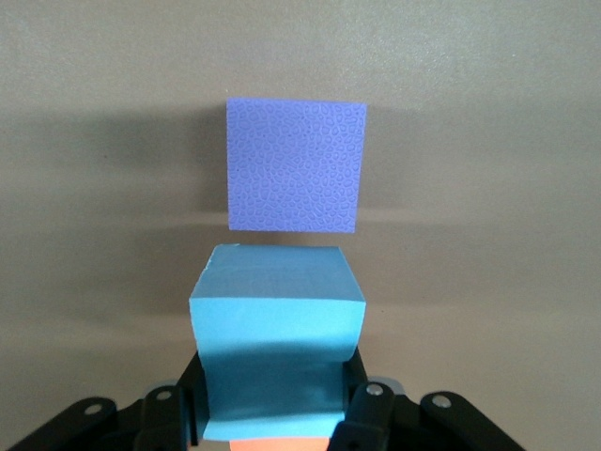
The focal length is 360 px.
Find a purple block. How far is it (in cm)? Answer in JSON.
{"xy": [296, 164], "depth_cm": 15.7}
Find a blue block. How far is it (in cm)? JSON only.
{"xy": [277, 319], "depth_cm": 12.7}
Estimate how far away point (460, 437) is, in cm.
9.2
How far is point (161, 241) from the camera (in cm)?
23.3
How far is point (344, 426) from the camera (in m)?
0.091
